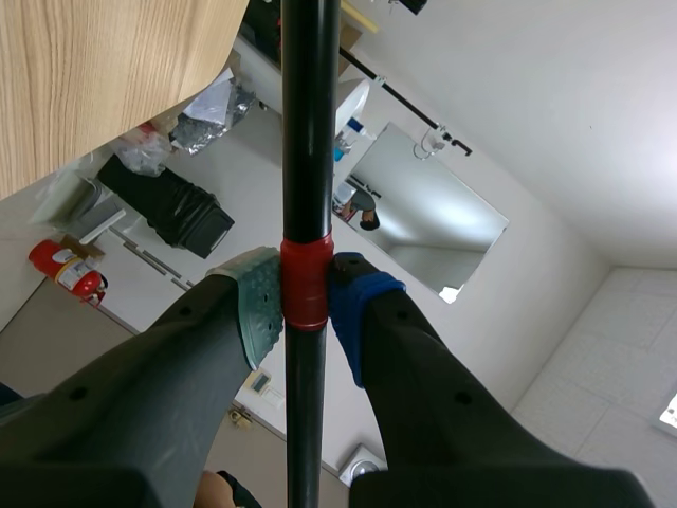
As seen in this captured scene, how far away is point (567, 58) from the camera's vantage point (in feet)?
4.75

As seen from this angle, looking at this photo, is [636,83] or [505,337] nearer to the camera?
[636,83]

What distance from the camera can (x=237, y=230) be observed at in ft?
7.33

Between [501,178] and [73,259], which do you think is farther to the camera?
[501,178]

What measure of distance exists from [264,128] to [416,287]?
1219 millimetres

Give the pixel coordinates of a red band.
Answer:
[305,284]

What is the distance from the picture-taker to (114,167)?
1.97 m

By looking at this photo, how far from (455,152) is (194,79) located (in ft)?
7.03

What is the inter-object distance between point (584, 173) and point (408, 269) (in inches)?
39.80

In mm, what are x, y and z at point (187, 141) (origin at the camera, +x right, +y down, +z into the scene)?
(-697, -489, 1826)

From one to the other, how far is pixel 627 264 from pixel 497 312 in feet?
2.59

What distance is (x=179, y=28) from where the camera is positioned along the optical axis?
333 mm

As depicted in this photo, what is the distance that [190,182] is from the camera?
2204mm

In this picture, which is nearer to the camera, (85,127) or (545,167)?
(85,127)

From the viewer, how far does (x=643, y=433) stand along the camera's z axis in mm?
1650

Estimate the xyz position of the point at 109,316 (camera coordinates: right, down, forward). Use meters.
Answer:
(-1.296, 0.360, 2.256)

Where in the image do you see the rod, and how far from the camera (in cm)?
(307, 127), 9.2 cm

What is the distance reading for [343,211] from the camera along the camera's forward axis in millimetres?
2357

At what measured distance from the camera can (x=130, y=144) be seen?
1.66 meters
